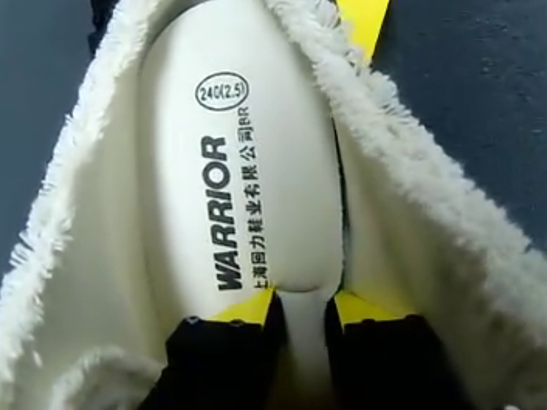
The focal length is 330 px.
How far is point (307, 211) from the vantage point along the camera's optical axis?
0.093 meters

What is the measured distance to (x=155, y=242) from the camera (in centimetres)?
9.7

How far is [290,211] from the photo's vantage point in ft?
0.307

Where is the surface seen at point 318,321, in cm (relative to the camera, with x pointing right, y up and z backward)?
(1.3, -3.7, -9.7)

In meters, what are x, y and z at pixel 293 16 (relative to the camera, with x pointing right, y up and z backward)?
(0.004, 0.046, -0.070)

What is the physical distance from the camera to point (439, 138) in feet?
0.335

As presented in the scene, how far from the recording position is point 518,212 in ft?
0.321

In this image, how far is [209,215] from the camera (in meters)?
0.096

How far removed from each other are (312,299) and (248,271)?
2.1cm

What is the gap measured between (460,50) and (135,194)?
0.400 ft

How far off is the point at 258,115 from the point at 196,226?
0.038 metres

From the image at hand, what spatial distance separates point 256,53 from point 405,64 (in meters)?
0.055

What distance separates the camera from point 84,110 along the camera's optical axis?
0.071 metres

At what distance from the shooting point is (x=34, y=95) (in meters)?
0.146

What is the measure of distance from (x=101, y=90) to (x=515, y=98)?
13.6 centimetres

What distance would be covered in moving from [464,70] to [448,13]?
0.024 m

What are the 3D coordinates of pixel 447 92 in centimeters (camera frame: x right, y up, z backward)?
(6.1, 3.9, -9.9)

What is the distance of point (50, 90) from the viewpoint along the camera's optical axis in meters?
0.142
